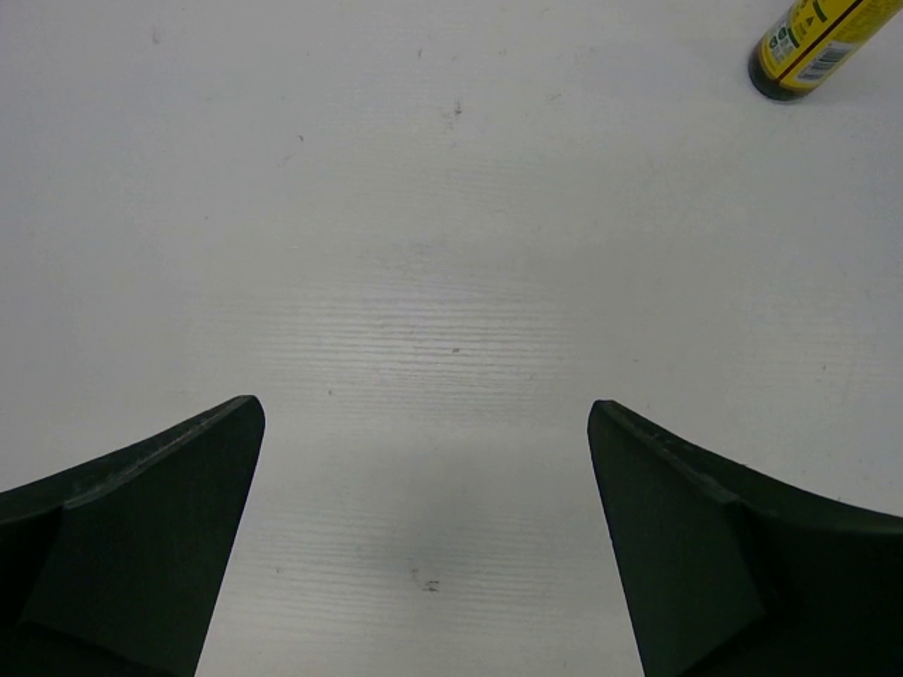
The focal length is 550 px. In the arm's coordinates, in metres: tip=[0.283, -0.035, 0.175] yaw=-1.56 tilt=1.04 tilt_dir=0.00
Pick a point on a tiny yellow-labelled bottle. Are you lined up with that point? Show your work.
Tiny yellow-labelled bottle: pixel (820, 34)
Where the gripper would land, going straight down: (428, 422)
Gap right in the picture ≈ 0.199 m
Gap up in the picture ≈ 0.197 m
Picture right, in the arm's axes = (cos(yaw), sin(yaw)) = (cos(-1.56), sin(-1.56)) = (0.011, -1.000)
Picture up, in the arm's axes = (-sin(yaw), cos(yaw)) = (1.000, 0.011)
Move = gap right × picture right + gap up × picture up = 0.199 × (0.011, -1.000) + 0.197 × (1.000, 0.011) = (0.199, -0.197) m
Target = tip + move = (0.283, -0.035) + (0.199, -0.197) = (0.482, -0.232) m
Length of the move = √(0.199² + (-0.197)²) = 0.280 m
Lined up (within 0.02 m)? 0.280 ≥ 0.02, so no
